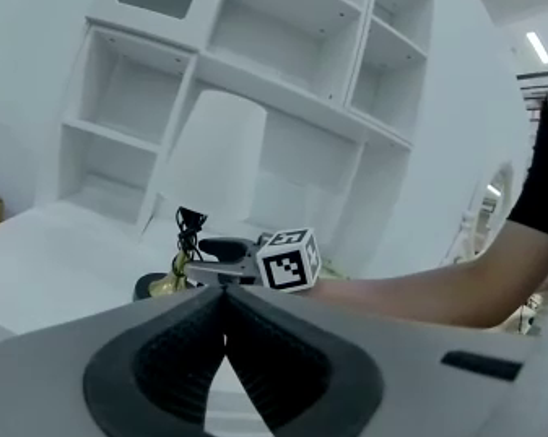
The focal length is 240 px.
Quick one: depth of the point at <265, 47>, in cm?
~75.0 cm

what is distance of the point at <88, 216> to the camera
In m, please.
~0.569 m

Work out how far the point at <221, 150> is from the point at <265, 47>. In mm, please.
~675 mm

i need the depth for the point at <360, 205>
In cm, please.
~99.6 cm

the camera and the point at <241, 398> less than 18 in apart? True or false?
true

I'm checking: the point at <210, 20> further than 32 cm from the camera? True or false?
true

